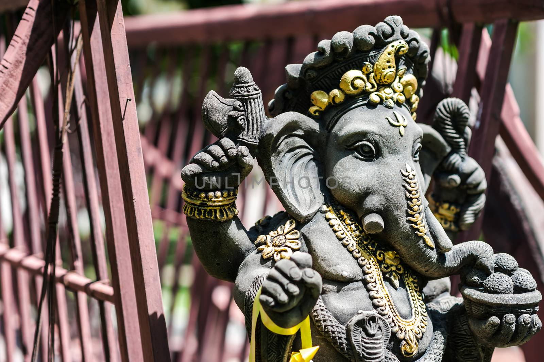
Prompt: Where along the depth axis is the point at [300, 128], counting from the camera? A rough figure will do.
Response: 111 centimetres.

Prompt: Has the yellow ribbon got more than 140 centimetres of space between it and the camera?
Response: No.

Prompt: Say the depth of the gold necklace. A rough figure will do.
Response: 109 centimetres.

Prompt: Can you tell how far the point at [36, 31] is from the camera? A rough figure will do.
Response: 119 centimetres.

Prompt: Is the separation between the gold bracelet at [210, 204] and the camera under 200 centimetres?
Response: Yes.

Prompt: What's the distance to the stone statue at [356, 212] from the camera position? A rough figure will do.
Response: 111 centimetres.

